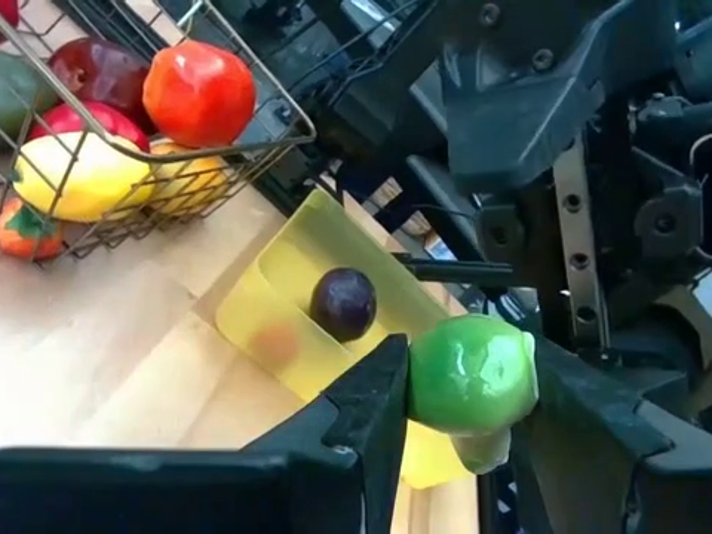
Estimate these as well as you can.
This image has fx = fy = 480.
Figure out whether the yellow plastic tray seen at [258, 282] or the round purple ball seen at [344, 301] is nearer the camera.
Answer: the yellow plastic tray
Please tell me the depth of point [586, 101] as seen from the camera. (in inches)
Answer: 4.8 in
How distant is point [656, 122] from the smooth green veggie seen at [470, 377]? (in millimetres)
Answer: 117 mm
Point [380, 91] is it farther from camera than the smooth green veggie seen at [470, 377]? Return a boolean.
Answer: true
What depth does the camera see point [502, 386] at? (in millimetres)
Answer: 84 mm
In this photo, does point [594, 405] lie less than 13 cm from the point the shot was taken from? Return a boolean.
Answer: true
